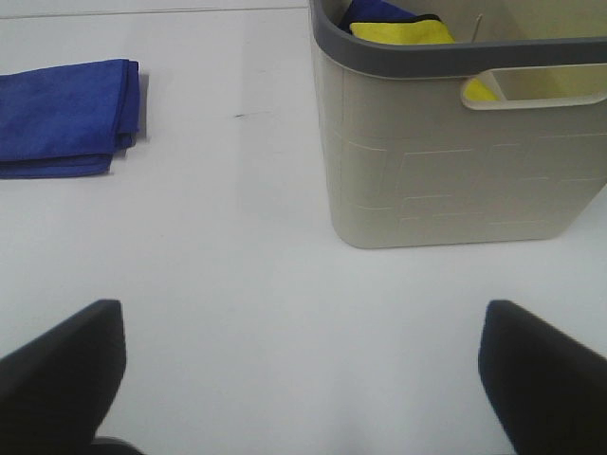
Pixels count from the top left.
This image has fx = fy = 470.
Measure the straight-line distance from point (223, 232) to the yellow cloth @ (398, 31). I need it in millimetres. Digits only.
306
Find the depth of the yellow cloth @ (398, 31). I need it in millimetres. Digits only.
544
Determine the additional camera distance of point (431, 140) over point (524, 338). I need it in millimetres. Digits only.
215
